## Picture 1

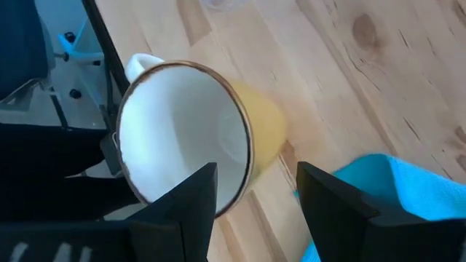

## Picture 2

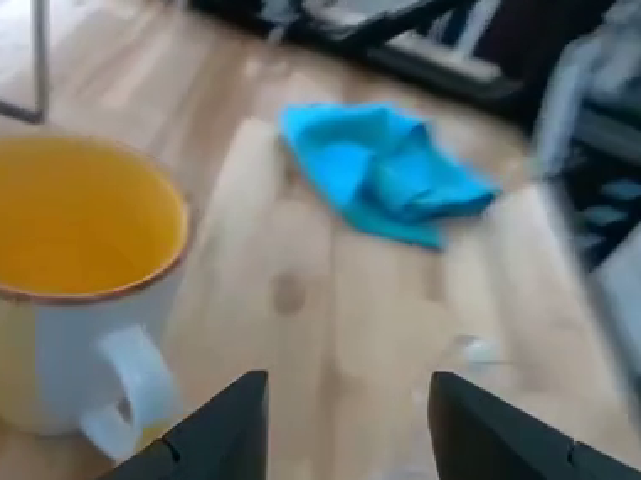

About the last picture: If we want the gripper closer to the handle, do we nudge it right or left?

left

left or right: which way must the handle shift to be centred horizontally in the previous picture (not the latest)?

right

